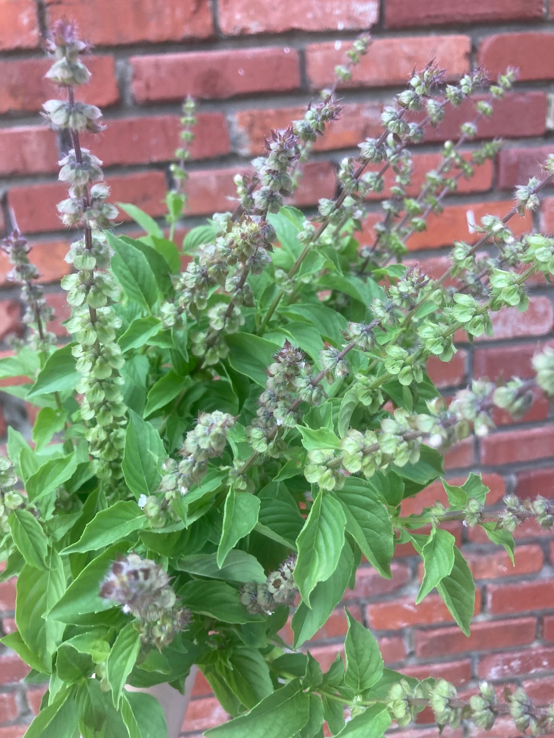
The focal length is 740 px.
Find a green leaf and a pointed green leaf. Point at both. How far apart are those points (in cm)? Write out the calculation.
Green leaf: at (39, 604), depth ≈ 52.5 cm
Pointed green leaf: at (319, 544), depth ≈ 46.4 cm
Difference across the image ≈ 20.3 cm
Depth difference = 52.5 − 46.4 = 6.1 cm
Straight-line distance = √(difference across the image² + depth difference²) = √(20.3² + 6.1²) = 21.2 cm
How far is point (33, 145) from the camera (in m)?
0.809
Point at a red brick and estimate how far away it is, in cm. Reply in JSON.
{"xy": [452, 225], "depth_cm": 89.7}
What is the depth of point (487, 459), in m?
0.984
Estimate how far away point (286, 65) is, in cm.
81.3
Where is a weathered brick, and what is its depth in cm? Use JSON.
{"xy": [215, 73], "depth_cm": 81.0}
